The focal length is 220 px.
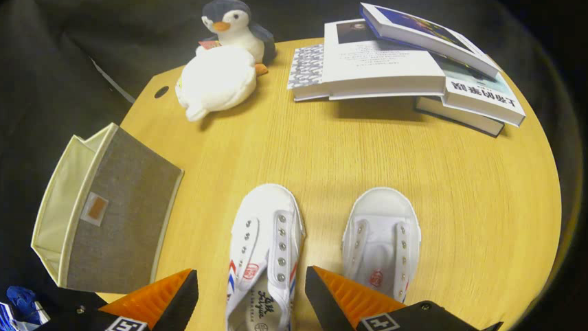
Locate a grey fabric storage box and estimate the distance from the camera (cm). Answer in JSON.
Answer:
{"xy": [119, 212], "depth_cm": 21.9}

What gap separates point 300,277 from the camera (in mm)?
232

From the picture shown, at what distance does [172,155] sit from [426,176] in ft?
1.440

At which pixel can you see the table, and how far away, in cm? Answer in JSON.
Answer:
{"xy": [327, 147], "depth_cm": 32.9}

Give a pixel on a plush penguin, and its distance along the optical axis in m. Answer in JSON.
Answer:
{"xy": [246, 39], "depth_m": 0.388}

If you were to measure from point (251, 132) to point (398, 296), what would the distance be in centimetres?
34.6

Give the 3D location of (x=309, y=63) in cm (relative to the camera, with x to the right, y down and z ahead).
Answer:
(3.7, -21.7, 38.2)

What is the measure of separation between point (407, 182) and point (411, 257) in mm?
120

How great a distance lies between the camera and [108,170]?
0.681ft

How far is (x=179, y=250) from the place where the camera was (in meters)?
0.279

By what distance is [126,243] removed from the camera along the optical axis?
0.735 ft

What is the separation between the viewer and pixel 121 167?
0.750 feet

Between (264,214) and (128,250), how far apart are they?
20.5 cm

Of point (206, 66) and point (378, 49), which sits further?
point (206, 66)

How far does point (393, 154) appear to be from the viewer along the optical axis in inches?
11.76

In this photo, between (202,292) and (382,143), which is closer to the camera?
(202,292)

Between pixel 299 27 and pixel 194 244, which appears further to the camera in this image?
pixel 299 27

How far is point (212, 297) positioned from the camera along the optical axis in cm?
23.2

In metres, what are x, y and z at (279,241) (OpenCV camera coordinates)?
(-0.011, 0.081, 0.200)

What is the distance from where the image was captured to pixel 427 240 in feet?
0.735
